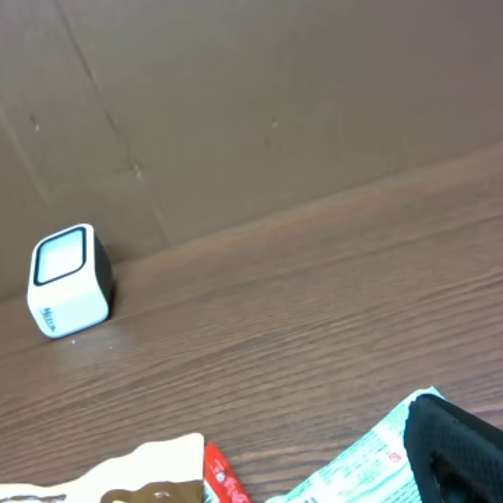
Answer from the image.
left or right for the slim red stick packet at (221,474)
Right
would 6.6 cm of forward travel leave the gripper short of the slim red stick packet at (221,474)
Yes
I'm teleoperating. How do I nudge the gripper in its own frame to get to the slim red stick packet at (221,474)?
1.8 cm to the right, 17.2 cm down and 12.6 cm forward
